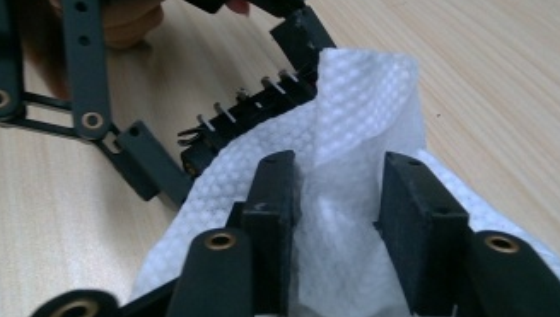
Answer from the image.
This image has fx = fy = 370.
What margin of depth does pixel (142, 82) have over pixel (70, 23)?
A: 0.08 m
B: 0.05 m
A: 0.08 m
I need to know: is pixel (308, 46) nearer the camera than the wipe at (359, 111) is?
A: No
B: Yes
A: No
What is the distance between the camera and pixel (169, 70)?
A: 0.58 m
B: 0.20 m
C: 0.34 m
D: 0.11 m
B: 0.20 m
